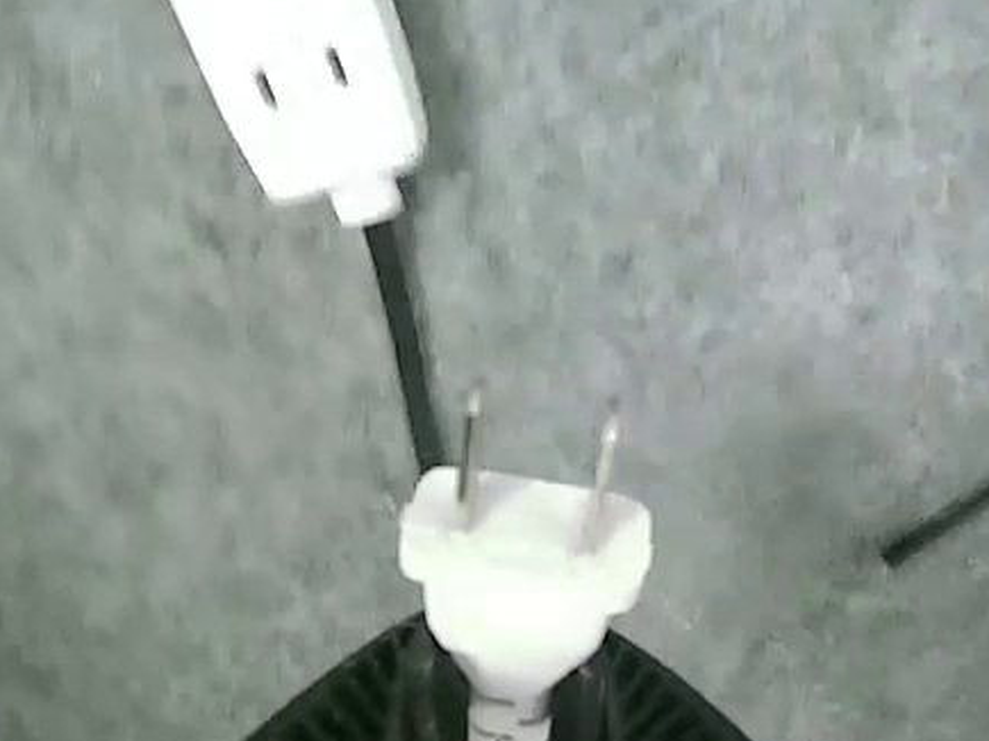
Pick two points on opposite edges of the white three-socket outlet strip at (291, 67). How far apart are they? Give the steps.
Actual span ≈ 3.2 cm
Endpoints: (214, 101), (398, 22)
Span in pixels = √((398 − 214)² + (101 − 22)²) = 200 px
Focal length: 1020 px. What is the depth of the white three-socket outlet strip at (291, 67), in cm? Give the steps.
Depth = focal length × actual span / span in pixels = 1020 × 3.2 / 200 = 16.3 cm
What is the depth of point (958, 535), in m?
0.218
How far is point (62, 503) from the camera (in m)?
0.213
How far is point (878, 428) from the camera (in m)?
0.207
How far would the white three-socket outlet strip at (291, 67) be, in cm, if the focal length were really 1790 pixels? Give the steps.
Depth = focal length × actual span / span in pixels = 1790 × 3.2 / 200 = 28.6 cm
